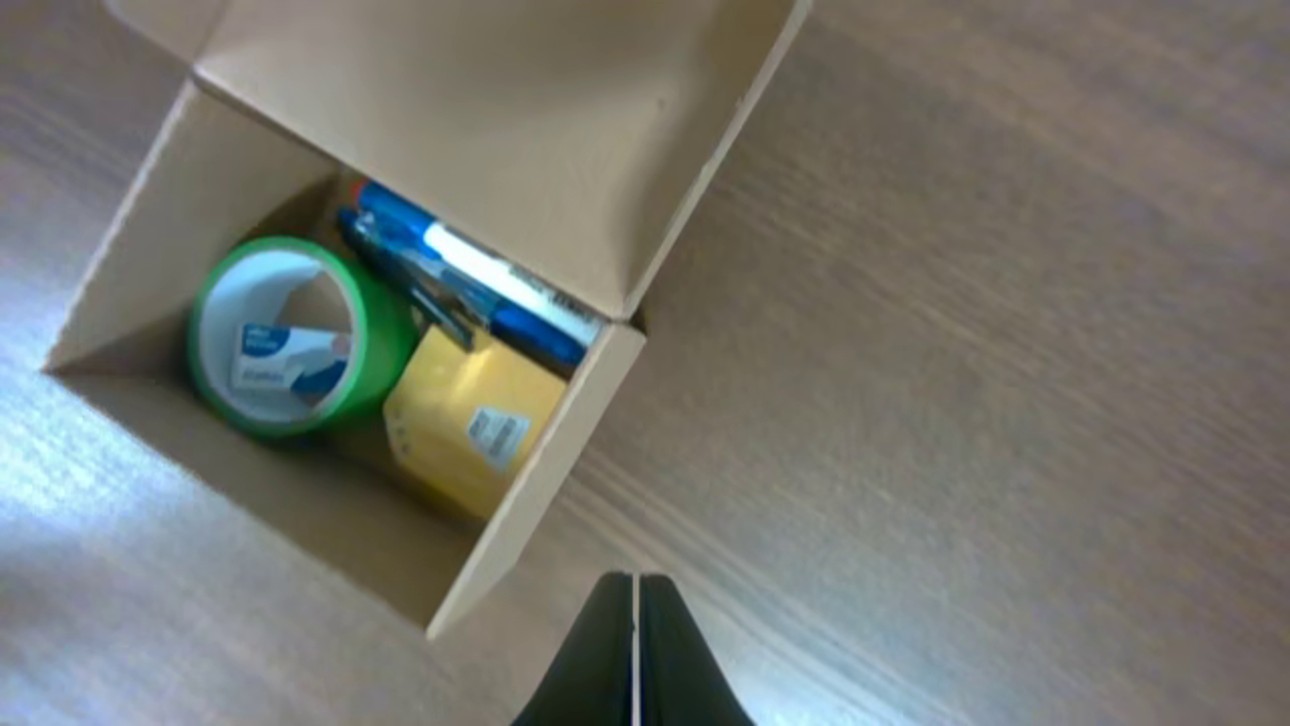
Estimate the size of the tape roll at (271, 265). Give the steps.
True size ≈ 9.4 cm
Edges: (201, 296), (386, 393)
Apparent size = √((386 - 201)² + (393 - 296)²) = 209 px
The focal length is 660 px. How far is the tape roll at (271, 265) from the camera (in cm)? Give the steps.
Distance = focal length × true size / apparent size = 660 × 9.4 / 209 = 29.7 cm
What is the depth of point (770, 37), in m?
0.222
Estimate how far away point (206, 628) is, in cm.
35.7
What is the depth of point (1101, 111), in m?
0.298
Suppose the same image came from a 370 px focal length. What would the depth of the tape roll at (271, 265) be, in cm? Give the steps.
Distance = focal length × true size / apparent size = 370 × 9.4 / 209 = 16.6 cm
